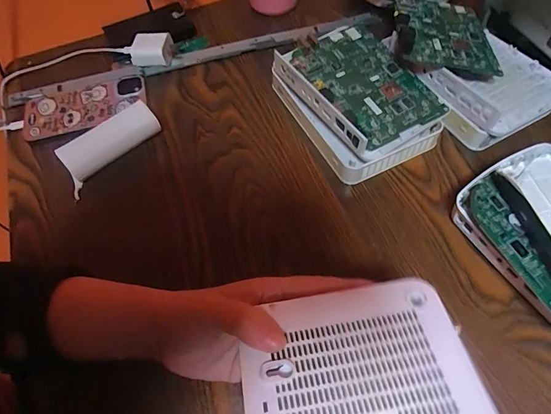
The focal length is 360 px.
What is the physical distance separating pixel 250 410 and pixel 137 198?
0.829 ft

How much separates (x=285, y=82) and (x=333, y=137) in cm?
8.3

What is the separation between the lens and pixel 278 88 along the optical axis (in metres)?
0.41

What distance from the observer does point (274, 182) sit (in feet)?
1.21

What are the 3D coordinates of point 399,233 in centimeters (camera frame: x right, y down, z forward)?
(11.4, 2.5, 33.4)

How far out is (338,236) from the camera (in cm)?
33.4

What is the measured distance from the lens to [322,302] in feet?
0.70

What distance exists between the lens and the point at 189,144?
0.39 metres

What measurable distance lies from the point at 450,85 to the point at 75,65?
0.43 meters

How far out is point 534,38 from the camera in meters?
0.39

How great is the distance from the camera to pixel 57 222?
1.177 feet

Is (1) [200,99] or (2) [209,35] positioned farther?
(2) [209,35]

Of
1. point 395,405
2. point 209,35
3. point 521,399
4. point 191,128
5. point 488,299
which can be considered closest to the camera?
point 395,405

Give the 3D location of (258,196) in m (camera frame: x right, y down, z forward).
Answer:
(-0.017, -0.011, 0.362)

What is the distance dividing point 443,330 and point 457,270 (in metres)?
0.14

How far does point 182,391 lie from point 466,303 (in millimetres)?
239

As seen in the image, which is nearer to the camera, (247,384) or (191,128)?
(247,384)

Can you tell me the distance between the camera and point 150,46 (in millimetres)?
421

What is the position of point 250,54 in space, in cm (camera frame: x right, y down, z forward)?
(-3.1, -18.9, 45.0)

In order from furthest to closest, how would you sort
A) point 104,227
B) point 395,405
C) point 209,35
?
point 209,35
point 104,227
point 395,405

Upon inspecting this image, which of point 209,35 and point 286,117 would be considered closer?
point 286,117

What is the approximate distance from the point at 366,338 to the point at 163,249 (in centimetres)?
21.8

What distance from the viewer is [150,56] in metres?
0.42
